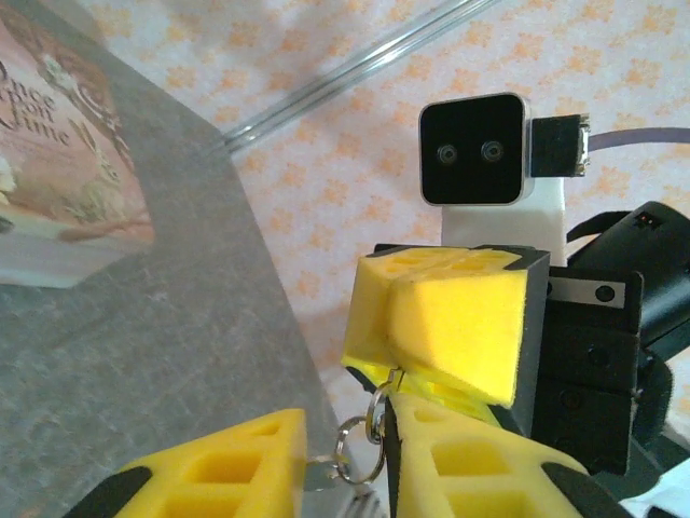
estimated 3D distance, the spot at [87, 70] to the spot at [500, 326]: 39.2 cm
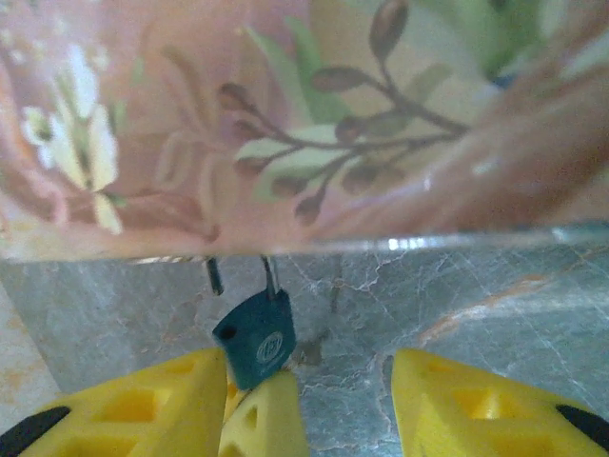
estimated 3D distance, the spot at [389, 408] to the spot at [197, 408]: 12.2 cm
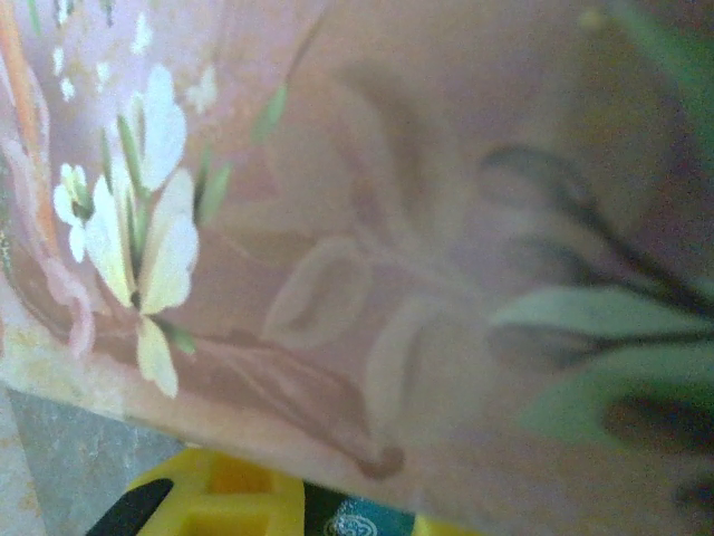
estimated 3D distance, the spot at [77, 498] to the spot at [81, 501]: 1.0 cm
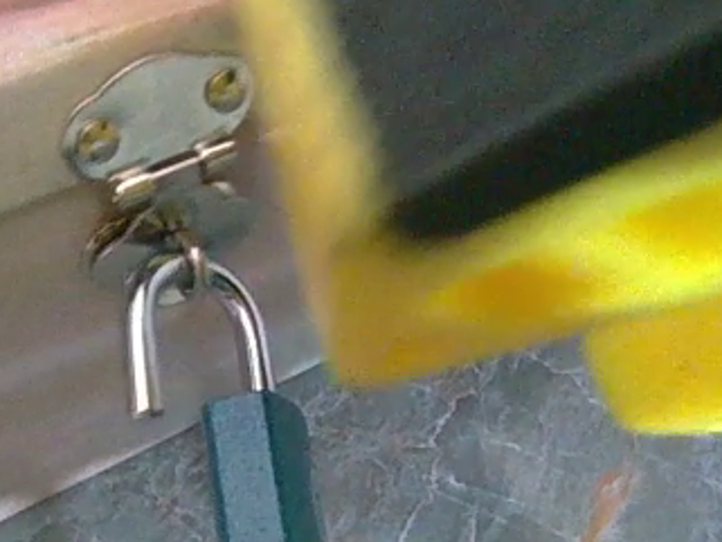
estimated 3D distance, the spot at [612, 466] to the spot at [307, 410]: 5.7 cm
